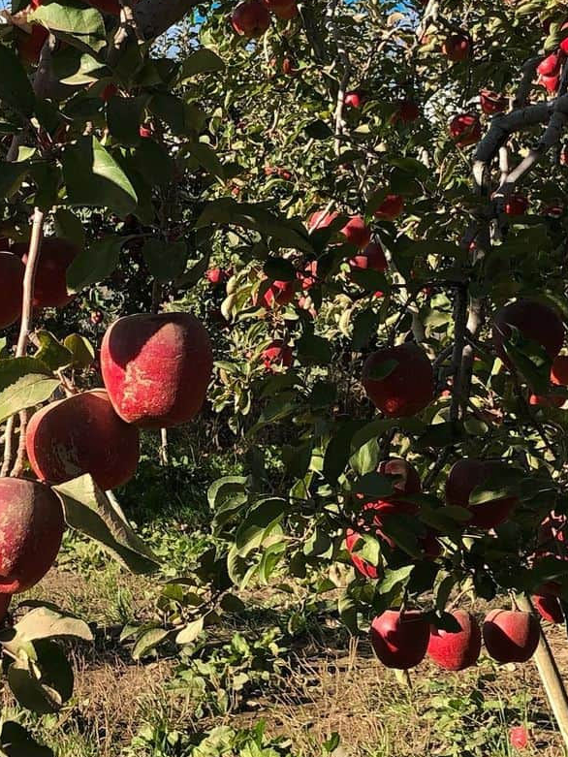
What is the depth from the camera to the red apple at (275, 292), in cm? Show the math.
Opposite edges: (258, 294), (294, 294)
Actual size parallel to the image plane ≈ 7.6 cm
Size in pixels = 294 - 258 = 36 px
Focal length ≈ 970 px
Distance from the camera = focal length * actual size / size in pixels = 970 * 7.6 / 36 = 204.8 cm
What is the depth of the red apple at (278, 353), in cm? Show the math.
Opposite edges: (258, 356), (294, 356)
Actual size parallel to the image plane ≈ 10.6 cm
Size in pixels = 294 - 258 = 36 px
Distance from the camera = focal length * actual size / size in pixels = 970 * 10.6 / 36 = 285.6 cm
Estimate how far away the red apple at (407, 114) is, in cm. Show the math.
Opposite edges: (391, 115), (420, 114)
Actual size parallel to the image plane ≈ 8.6 cm
Size in pixels = sqrt((420 - 391)^2 + (115 - 114)^2) = 29 px
Distance from the camera = focal length * actual size / size in pixels = 970 * 8.6 / 29 = 287.7 cm
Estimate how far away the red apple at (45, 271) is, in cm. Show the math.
Opposite edges: (44, 238), (44, 309)
Actual size parallel to the image plane ≈ 7.2 cm
Size in pixels = 309 - 238 = 71 px
Distance from the camera = focal length * actual size / size in pixels = 970 * 7.2 / 71 = 98.4 cm
